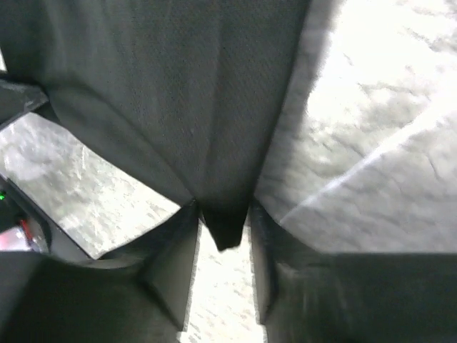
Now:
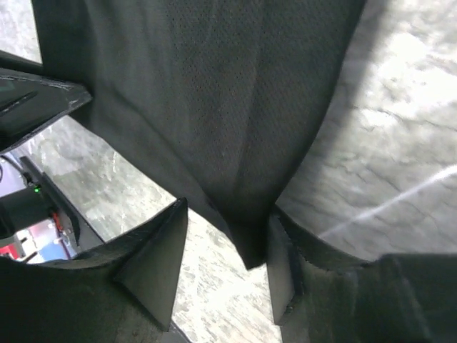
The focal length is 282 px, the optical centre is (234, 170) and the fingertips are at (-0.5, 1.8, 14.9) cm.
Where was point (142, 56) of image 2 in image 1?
[103, 39]
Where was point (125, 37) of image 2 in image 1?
[84, 20]
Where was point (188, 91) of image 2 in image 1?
[153, 69]
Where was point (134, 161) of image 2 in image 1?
[104, 154]
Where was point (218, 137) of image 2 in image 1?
[187, 114]
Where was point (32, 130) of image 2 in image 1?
out of view
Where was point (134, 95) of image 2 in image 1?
[98, 81]
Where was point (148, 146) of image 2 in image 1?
[117, 135]
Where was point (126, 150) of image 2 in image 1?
[94, 143]
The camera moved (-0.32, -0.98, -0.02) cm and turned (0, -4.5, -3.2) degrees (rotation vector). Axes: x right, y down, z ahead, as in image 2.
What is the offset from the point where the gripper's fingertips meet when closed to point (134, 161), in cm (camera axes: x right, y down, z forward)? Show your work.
In image 1: (104, 154)
Lens distortion: small
With the camera's turn undone = (104, 154) rotated by (0, 4.5, 3.2) degrees = (131, 148)
Disparity in y = 148 − 161 = -13 px
Pixels from centre = 148 − 170 = -22 px
Depth = (focal length × move down − pixels from centre × move ahead) ÷ disparity = (282 × (-0.98) − (-22) × (-0.02)) ÷ (-13) = (-276.36 − 0.44) ÷ (-13) = -276.8 ÷ (-13) = 21.3 cm
Right of the camera = (x − centre x) × depth ÷ focal length = (134 − 234) × 21.3 ÷ 282 = -7.6 cm
Down from the camera = (y − centre y) × depth ÷ focal length = (161 − 170) × 21.3 ÷ 282 = -0.7 cm
From the fingertips = (right, down, depth) − fingertips = (-7.6, -0.7, 21.3) − (-0.5, 1.8, 14.9) = (-7.1, -2.5, 6.4) cm
Between the fingers? no
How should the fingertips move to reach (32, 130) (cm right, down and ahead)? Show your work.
In image 1: out of view, so can't triangulate
Depth ≈ 21.2 cm
Right of the camera ≈ -15.4 cm
Down from the camera ≈ -3.0 cm
From the fingertips = (right, down, depth) − fingertips = (-15.4, -3.0, 21.2) − (-0.5, 1.8, 14.9) = (-14.9, -4.8, 6.3) cm
Between the fingers? no
